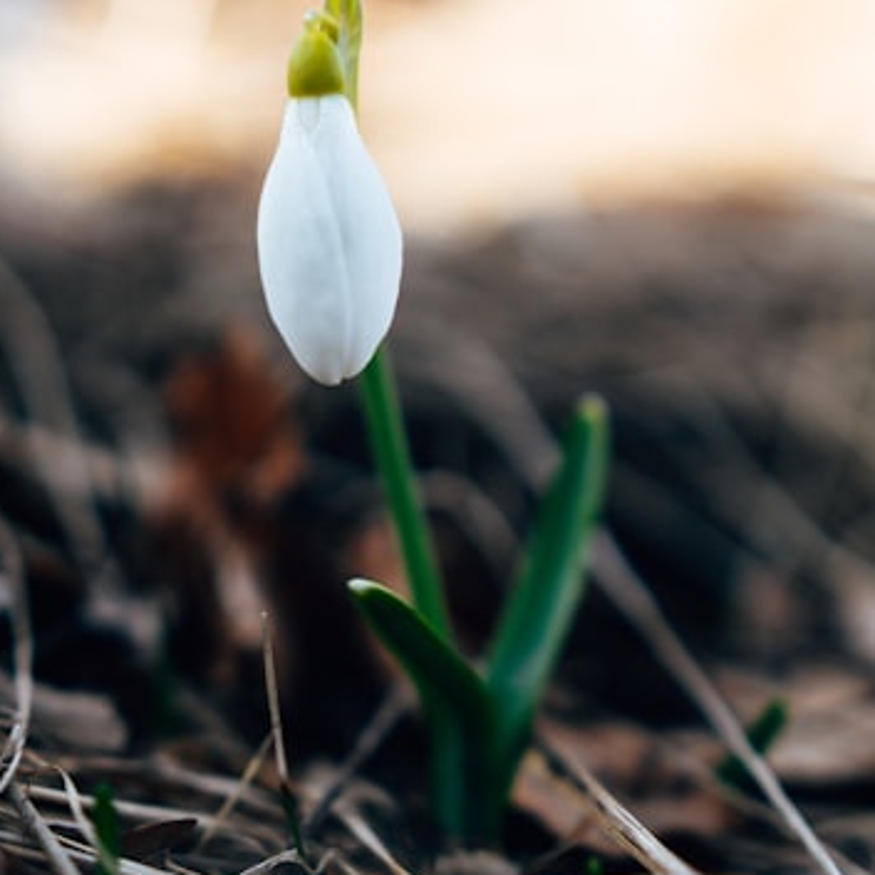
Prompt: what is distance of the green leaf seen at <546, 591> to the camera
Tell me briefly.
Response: Looks like 111 millimetres.

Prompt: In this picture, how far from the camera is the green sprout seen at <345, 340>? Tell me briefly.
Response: Its depth is about 91 millimetres.

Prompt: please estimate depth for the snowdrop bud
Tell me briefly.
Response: Close to 90 millimetres.

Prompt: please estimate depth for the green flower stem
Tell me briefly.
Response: I'd estimate 103 millimetres.

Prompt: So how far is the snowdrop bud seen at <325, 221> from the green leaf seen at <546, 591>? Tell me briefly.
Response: Best guess: 37 millimetres.

